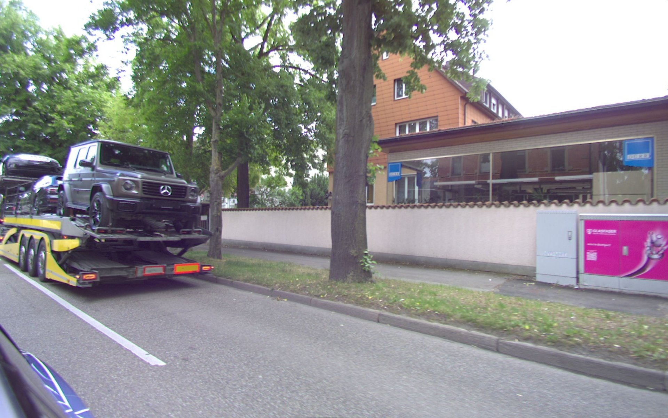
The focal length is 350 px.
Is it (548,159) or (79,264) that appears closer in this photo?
(79,264)

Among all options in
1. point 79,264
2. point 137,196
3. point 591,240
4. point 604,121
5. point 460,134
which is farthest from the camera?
point 460,134

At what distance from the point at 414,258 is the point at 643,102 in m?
6.63

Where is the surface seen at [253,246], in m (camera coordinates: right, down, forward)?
(-3.36, 1.69, 15.47)

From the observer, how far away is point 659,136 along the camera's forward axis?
28.0ft

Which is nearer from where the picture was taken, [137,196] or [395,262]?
[137,196]

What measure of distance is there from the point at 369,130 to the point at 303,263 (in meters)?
5.58

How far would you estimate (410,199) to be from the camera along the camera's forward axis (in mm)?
14126

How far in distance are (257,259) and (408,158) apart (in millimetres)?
6596

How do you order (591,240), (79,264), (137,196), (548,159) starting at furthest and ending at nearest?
(548,159)
(591,240)
(79,264)
(137,196)

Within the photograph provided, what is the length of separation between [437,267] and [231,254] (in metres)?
7.90

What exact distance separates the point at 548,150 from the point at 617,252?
621cm

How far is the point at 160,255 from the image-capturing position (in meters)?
8.39

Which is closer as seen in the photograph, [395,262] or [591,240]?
[591,240]

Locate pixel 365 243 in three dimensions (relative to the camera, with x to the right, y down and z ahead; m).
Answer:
(0.74, 0.70, 7.01)

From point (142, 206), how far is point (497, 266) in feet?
26.8

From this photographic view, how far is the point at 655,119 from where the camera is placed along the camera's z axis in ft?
28.3

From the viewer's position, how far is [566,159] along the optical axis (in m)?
13.6

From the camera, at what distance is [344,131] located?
6918 millimetres

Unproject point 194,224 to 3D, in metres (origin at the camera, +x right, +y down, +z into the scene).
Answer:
(-2.86, 0.34, 7.39)

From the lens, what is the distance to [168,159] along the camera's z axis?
864 centimetres

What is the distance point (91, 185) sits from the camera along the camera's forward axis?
23.2 feet

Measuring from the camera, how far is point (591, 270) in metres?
7.12
